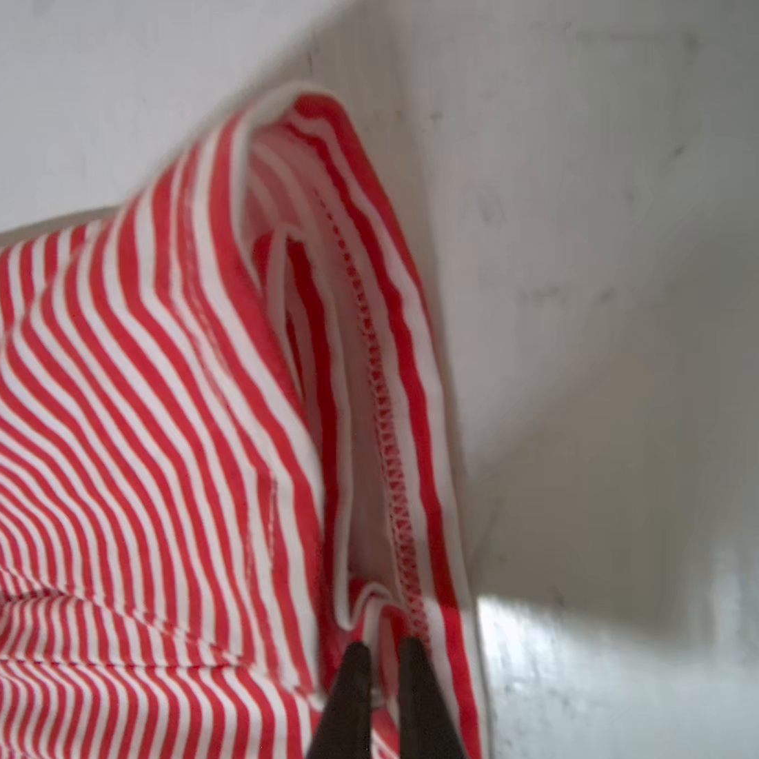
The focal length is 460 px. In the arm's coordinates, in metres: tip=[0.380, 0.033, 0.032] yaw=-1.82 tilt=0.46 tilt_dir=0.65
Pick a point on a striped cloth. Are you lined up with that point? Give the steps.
Striped cloth: at (80, 489)
Going straight down, the gripper lands at: (387, 646)
Gap right in the image ≈ -0.091 m
Gap up in the image ≈ 0.021 m
Image right, in the arm's axes = (cos(yaw), sin(yaw)) = (cos(-1.82), sin(-1.82)) = (-0.247, -0.969)
Image up, in the arm's axes = (-sin(yaw), cos(yaw)) = (0.969, -0.247)
Move = gap right × image right + gap up × image up = -0.091 × (-0.247, -0.969) + 0.021 × (0.969, -0.247) = (0.043, 0.083) m
Goal = tip + move = (0.380, 0.033) + (0.043, 0.083) = (0.423, 0.116) m
Length of the move = √(0.043² + 0.083²) = 0.093 m
Lined up (within 0.02 m)? 0.093 ≥ 0.02, so no
